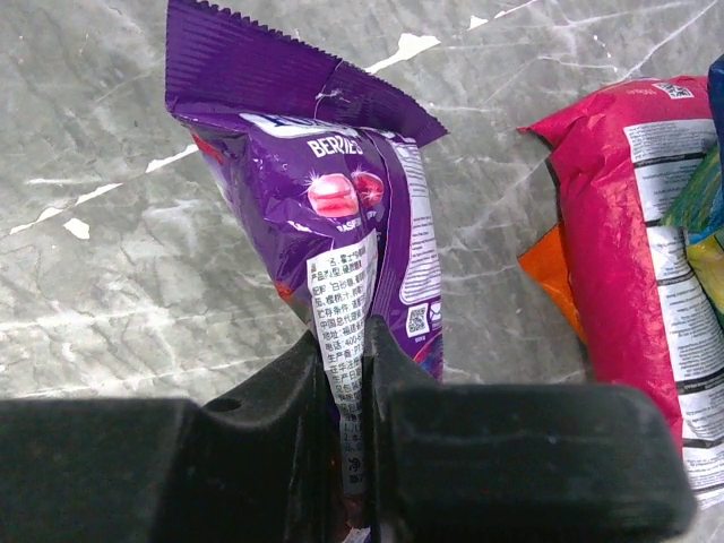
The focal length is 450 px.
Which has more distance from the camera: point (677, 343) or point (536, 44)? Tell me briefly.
Point (536, 44), I'd say.
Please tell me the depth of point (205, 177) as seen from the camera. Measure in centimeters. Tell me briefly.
18.3 cm.
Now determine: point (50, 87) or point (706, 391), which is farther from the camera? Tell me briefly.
My answer is point (706, 391).
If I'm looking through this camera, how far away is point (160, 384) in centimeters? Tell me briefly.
Point (160, 384) sits about 18.8 cm away.
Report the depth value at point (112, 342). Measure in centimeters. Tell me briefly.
17.9 cm, roughly.
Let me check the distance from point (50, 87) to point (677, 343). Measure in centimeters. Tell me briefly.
Around 27.4 cm.
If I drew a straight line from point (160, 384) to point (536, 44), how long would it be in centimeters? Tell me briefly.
Approximately 24.4 cm.
